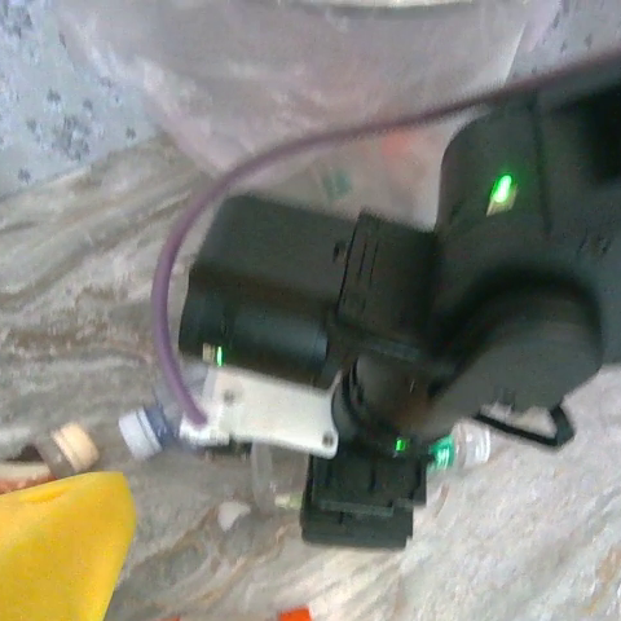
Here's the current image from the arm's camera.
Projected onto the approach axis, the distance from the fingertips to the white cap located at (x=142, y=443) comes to 19.4 cm.
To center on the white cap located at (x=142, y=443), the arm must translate left.
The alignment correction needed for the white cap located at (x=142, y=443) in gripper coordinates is 15.9 cm to the left and 15.2 cm down.
